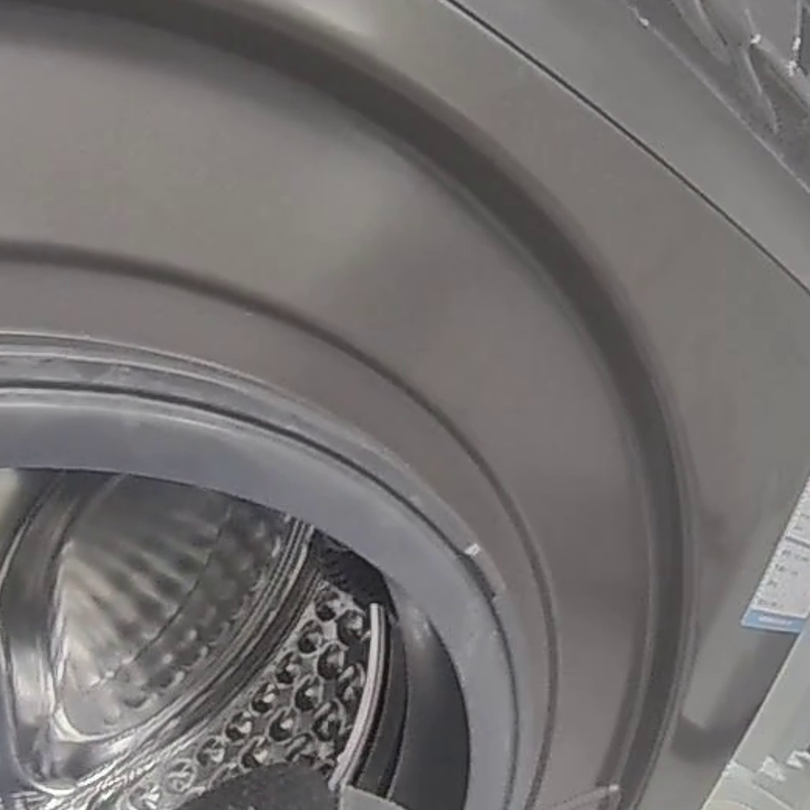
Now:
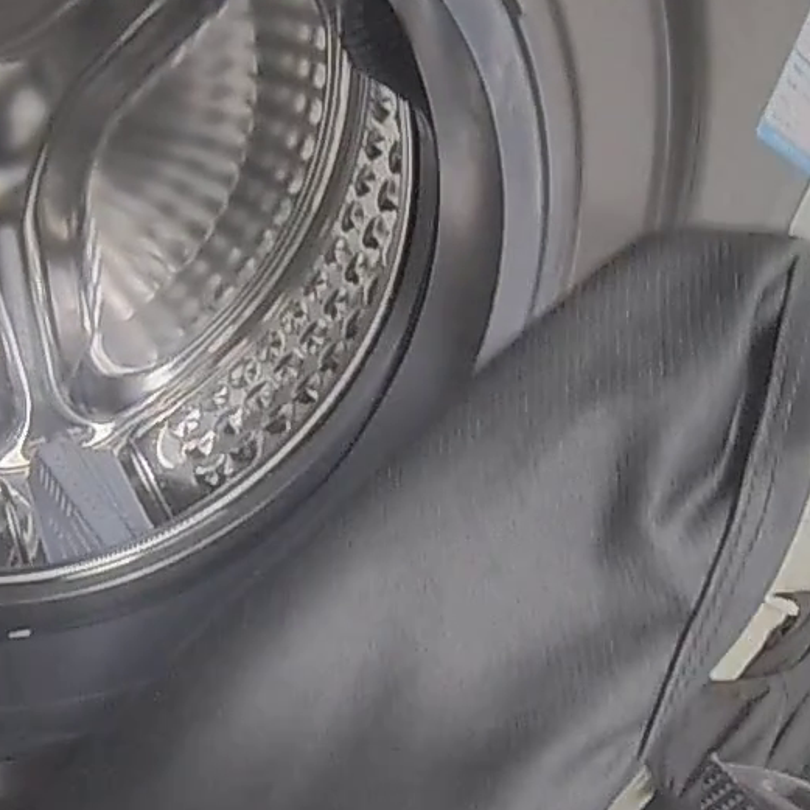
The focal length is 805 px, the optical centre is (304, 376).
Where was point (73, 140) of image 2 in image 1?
[46, 526]
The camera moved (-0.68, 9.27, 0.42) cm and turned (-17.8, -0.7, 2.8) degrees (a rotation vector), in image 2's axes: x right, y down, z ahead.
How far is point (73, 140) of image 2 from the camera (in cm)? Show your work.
Match in image 1: (46, 526)
Lens distortion: too large to triangulate
Depth ≈ 46.4 cm
